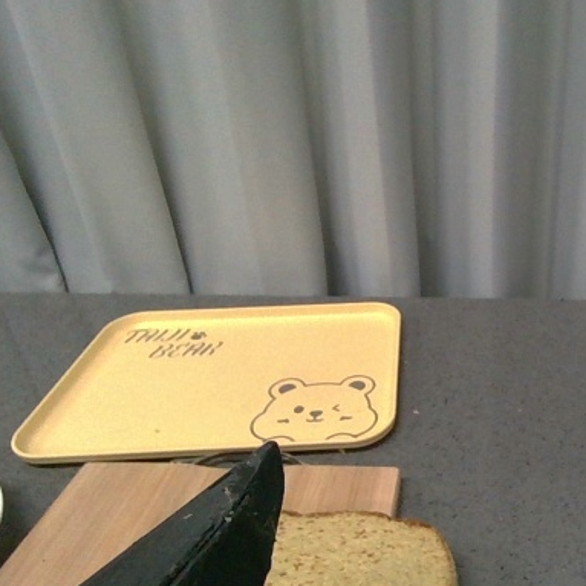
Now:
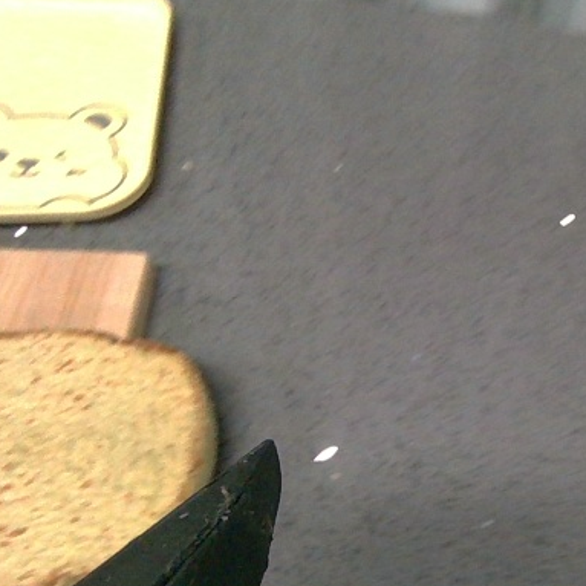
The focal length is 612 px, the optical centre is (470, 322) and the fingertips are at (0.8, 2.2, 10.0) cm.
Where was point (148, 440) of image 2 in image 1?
[418, 585]
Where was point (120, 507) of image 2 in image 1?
out of view
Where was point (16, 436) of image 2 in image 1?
[334, 578]
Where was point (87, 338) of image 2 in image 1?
[373, 517]
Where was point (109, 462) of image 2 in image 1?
out of view
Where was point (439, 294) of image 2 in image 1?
out of view
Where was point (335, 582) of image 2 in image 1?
out of view
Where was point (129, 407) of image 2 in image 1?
[403, 562]
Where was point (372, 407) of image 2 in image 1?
[566, 580]
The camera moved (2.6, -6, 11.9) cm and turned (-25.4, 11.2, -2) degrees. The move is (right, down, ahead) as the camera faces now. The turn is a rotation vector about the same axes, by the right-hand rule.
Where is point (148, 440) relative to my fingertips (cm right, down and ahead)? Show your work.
Match in image 1: (418, 585)
Lens distortion: small
With the camera's turn undone = (418, 585) rotated by (25.4, -11.2, 2) degrees = (297, 298)
Shift in x = 297 - 148 = 149 px
Pixels from centre = 297 - 470 = -173 px
Depth = (focal length · move right - pixels from centre · move ahead) / shift = (612 · 2.6 - (-173) · 11.9) / 149 = (1591.2 - (-2058.7)) / 149 = 3649.9 / 149 = 24.5 cm
Right of the camera = (x - centre x) · depth / focal length = (148 - 470) · 24.5 / 612 = -12.9 cm
Down from the camera = (y - centre y) · depth / focal length = (440 - 322) · 24.5 / 612 = 4.7 cm
From the fingertips = (right, down, depth) - fingertips = (-12.9, 4.7, 24.5) - (0.8, 2.2, 10.0) = (-13.7, 2.5, 14.5) cm
Would the fingertips close on that exact spot? no
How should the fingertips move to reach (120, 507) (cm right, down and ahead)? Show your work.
Match in image 1: out of view, so can't triangulate
Depth ≈ 22.6 cm
Right of the camera ≈ -13.1 cm
Down from the camera ≈ 6.9 cm
From the fingertips = (right, down, depth) - fingertips = (-13.1, 6.9, 22.6) - (0.8, 2.2, 10.0) = (-13.9, 4.7, 12.6) cm
Would the fingertips close on that exact spot? no
